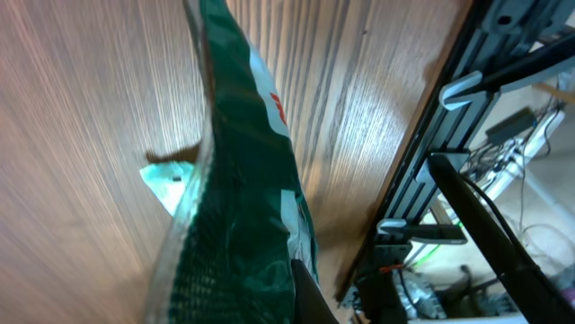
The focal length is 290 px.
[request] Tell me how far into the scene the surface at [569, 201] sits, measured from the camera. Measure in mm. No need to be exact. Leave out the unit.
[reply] 1925
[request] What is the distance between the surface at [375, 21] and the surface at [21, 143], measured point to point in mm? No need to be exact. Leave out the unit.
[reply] 377
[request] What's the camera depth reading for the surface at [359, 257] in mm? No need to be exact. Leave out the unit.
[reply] 489
